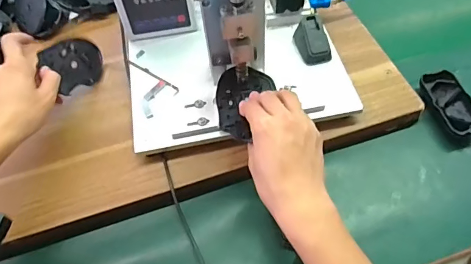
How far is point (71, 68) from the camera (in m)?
0.582
